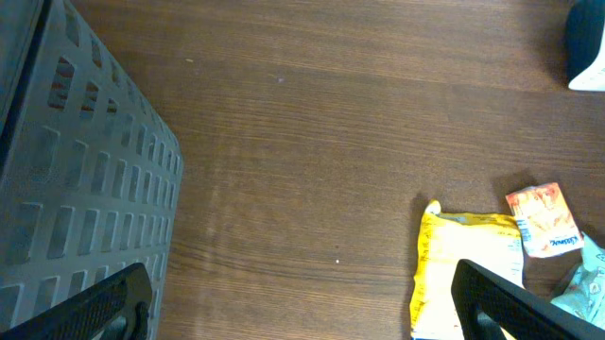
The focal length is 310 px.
**Which is closer to the hand's fingertips, the grey slotted basket near (91, 168) or the pale green packet near (580, 300)?**
The grey slotted basket.

**Which is closer to the hand's fingertips, the yellow packet near (477, 237) or the orange packet near (551, 235)?**
The yellow packet.

